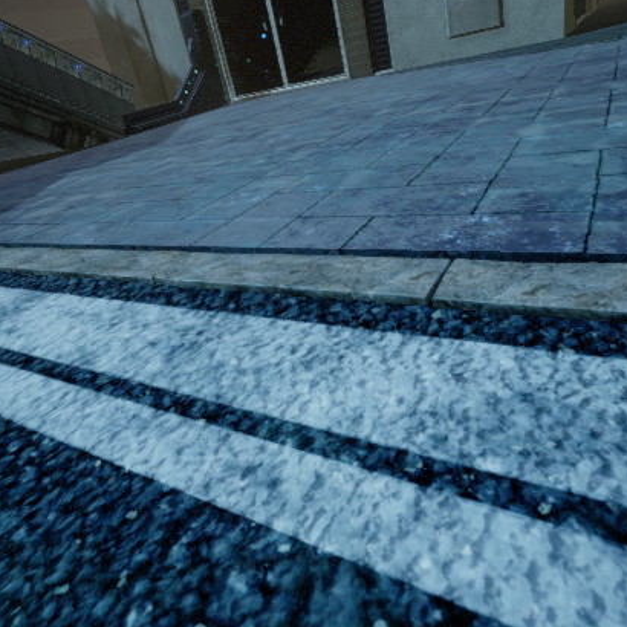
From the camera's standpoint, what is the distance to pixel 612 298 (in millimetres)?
1310

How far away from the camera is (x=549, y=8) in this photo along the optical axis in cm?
827

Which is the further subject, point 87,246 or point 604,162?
point 87,246

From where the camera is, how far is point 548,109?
3.39m

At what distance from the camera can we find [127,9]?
1232cm

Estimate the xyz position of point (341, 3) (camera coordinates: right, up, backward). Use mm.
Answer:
(598, 6624, -9782)

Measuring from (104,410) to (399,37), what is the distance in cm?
1047

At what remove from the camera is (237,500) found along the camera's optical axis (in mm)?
1012

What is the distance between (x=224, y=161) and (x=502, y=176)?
110 inches

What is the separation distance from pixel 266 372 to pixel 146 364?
43cm

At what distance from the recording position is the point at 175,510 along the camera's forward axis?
1023mm

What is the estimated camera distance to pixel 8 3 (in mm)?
25839

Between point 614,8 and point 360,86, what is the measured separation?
10601 millimetres

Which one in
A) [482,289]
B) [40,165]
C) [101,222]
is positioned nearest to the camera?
[482,289]

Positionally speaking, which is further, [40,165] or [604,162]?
[40,165]

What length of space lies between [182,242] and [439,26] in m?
9.16

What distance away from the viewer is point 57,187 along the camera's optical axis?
16.9ft

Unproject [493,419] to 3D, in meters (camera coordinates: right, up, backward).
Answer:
(0.37, -0.21, -1.06)

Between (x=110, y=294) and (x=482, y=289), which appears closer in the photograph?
(x=482, y=289)

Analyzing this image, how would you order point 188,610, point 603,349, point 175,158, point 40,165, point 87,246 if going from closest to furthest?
point 188,610 < point 603,349 < point 87,246 < point 175,158 < point 40,165

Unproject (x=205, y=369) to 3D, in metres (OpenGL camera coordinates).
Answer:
(-0.32, -0.16, -1.45)

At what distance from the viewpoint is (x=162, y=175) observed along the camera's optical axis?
4.38 metres

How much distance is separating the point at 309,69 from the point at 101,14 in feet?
22.5
